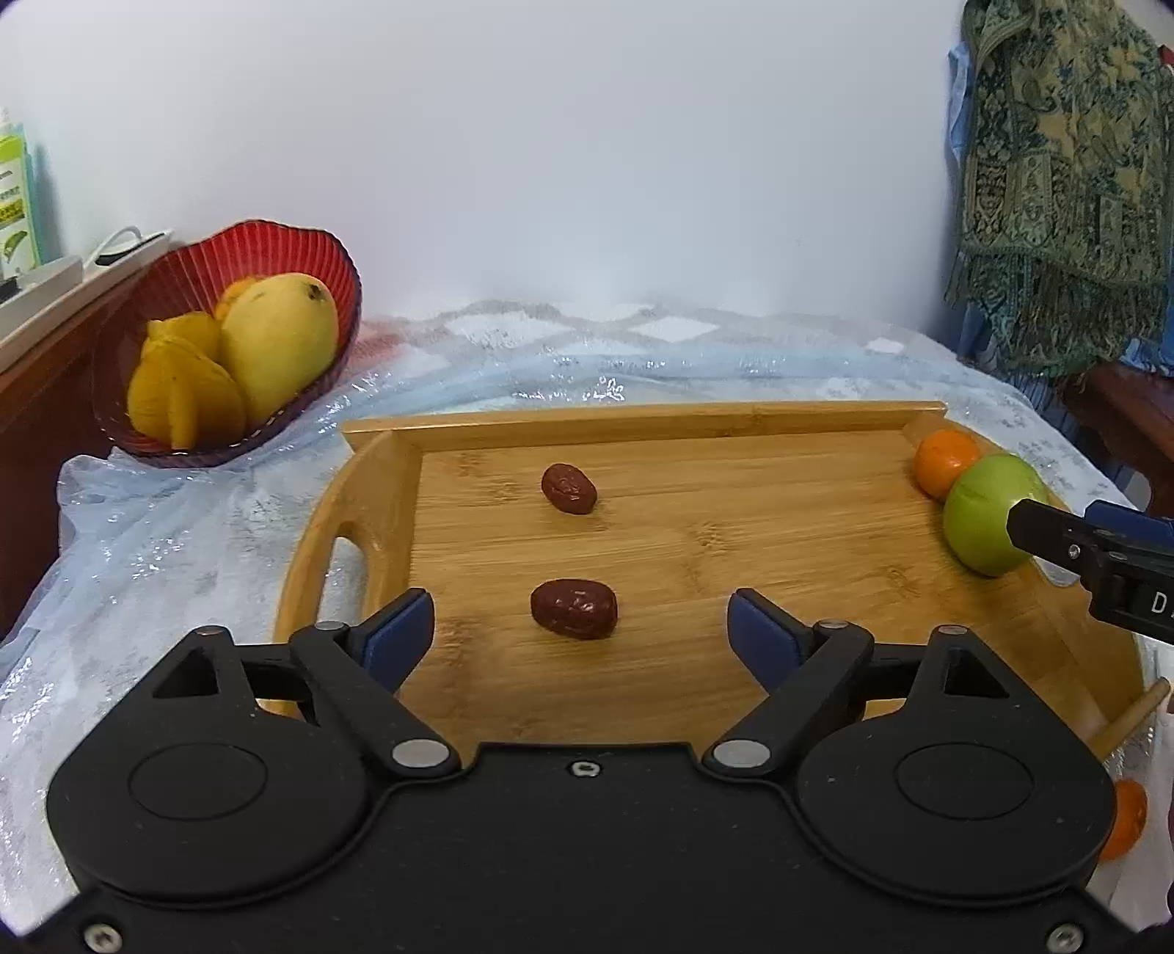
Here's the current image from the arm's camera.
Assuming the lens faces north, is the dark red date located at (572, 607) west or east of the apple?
west

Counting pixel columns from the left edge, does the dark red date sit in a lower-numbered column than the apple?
yes

